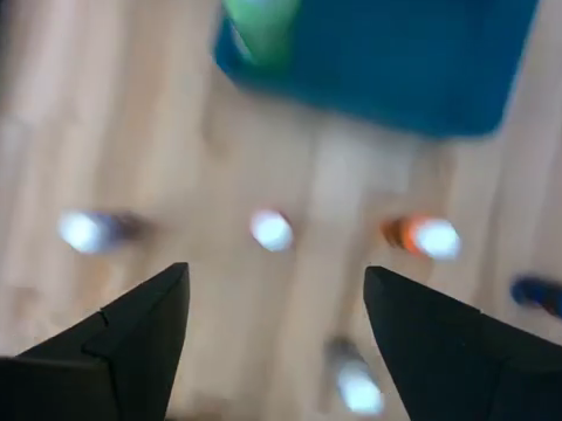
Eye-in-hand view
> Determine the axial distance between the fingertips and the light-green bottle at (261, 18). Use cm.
Something like 18.5 cm.
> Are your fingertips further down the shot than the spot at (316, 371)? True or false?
False.
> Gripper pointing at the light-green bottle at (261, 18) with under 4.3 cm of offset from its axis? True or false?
false
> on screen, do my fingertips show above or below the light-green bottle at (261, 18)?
The fingertips appear below the light-green bottle at (261, 18) in the picture.
